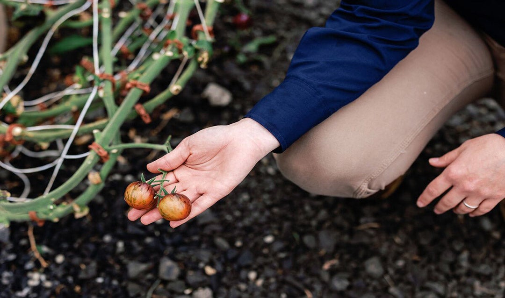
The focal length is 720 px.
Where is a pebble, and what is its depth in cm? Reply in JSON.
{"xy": [217, 95], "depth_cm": 110.5}
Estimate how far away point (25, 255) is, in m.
0.943
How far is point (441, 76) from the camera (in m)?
0.889
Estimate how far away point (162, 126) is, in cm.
108.2
